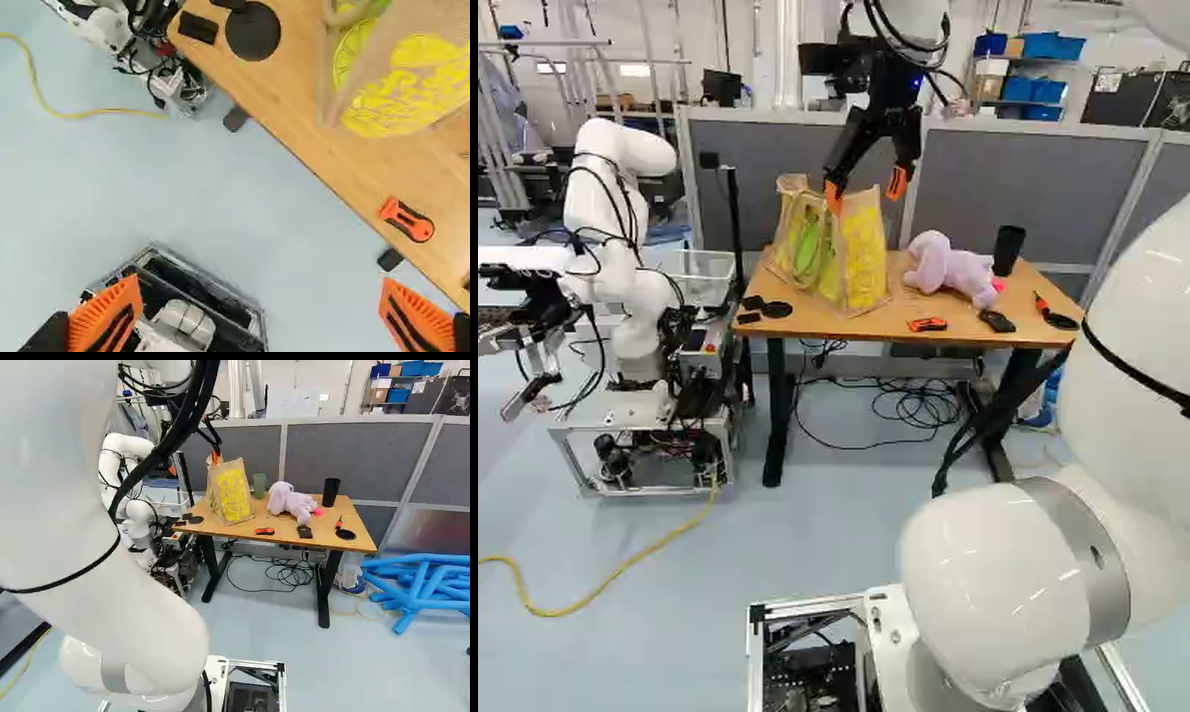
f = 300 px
### Estimate depth: the spot at pixel column 100, row 258. Measure in m.
1.26

### Estimate depth: the bag located at column 436, row 76. Measure in m.
0.31

### Estimate depth: the spot at pixel column 130, row 297. Measure in m.
0.16

